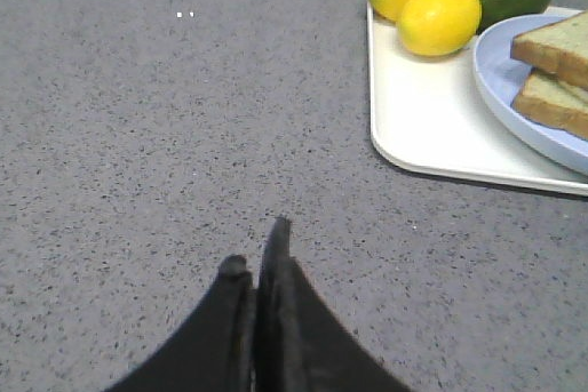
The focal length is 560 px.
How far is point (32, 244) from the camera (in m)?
0.327
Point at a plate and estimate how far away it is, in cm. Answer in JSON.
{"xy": [500, 76], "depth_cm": 48.6}
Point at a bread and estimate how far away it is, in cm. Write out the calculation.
Position in the image: (548, 103)
Edges: (570, 132), (586, 92)
Apparent size = sqrt((586 - 570)^2 + (132 - 92)^2) = 43 px
True size: about 3.2 cm
Depth = focal length * true size / apparent size = 560 * 3.2 / 43 = 41.7 cm
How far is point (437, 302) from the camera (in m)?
0.319
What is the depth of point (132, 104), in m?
0.428
